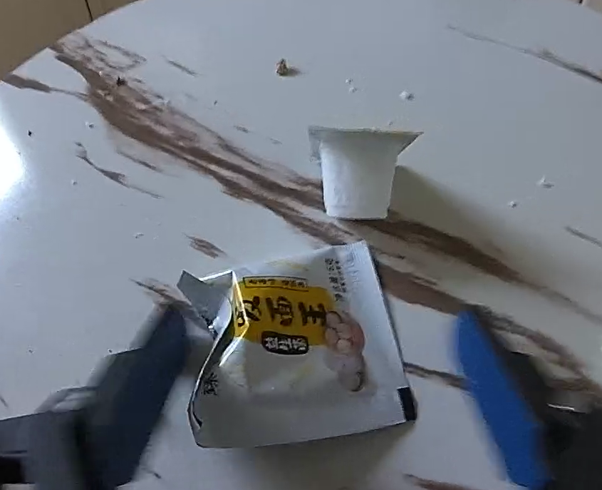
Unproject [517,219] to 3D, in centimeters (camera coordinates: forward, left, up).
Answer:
(14.7, -7.9, 0.8)

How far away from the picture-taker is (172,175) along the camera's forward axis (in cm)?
16.4

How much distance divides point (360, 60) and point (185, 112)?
8.7 centimetres

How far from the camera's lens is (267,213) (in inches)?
6.02

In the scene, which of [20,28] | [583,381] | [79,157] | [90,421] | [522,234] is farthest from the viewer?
[20,28]

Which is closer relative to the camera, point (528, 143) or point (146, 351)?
point (146, 351)

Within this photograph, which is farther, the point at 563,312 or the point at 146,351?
the point at 563,312

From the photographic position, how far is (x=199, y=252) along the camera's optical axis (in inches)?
5.72

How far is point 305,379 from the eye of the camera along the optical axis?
0.368 feet

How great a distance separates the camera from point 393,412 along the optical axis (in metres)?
0.11

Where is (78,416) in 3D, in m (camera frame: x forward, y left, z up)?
(0.071, 0.042, -0.033)

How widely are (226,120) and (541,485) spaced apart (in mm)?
168

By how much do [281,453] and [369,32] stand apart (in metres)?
0.20

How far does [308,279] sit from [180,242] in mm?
48

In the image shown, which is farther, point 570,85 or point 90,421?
point 570,85

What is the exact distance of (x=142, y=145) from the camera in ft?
0.57

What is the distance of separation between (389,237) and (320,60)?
10.2 cm

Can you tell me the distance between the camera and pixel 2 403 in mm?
116

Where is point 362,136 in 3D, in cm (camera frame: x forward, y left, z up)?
(11.8, -1.7, 3.0)

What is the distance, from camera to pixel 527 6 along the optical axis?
0.761ft

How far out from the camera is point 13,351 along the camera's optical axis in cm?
12.5

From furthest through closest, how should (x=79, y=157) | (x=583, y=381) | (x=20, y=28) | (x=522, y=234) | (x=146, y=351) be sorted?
(x=20, y=28)
(x=79, y=157)
(x=522, y=234)
(x=583, y=381)
(x=146, y=351)

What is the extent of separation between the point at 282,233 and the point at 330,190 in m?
0.02
